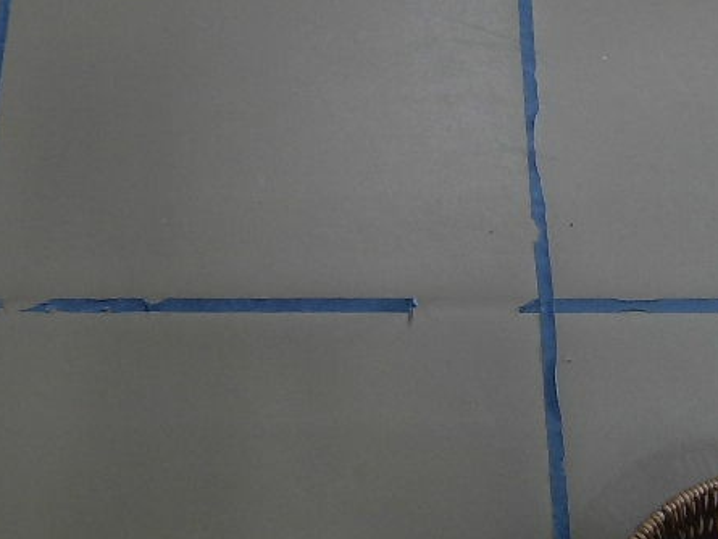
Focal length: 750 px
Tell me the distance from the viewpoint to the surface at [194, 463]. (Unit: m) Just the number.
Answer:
0.467
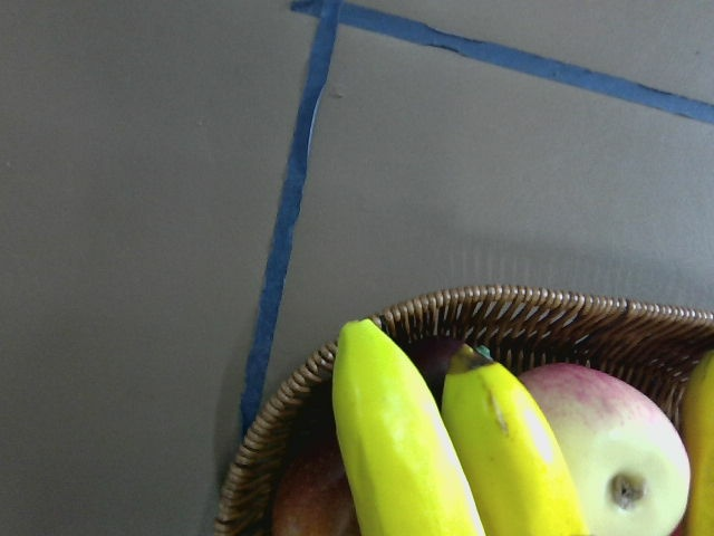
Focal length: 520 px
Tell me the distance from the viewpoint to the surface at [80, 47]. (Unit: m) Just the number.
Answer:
0.224
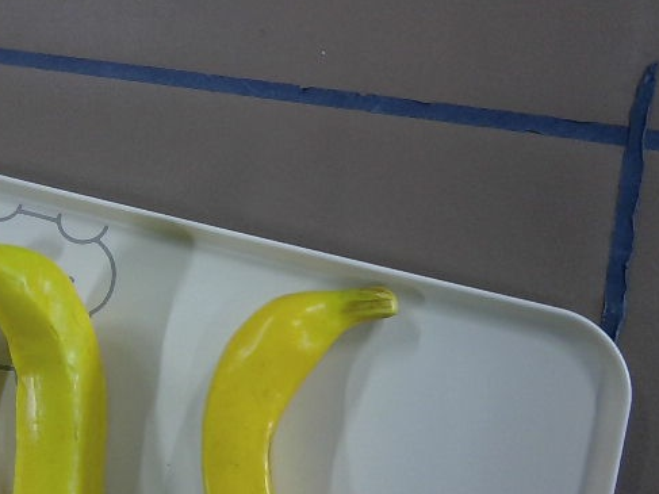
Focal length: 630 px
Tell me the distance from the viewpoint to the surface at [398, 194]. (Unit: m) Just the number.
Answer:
0.318
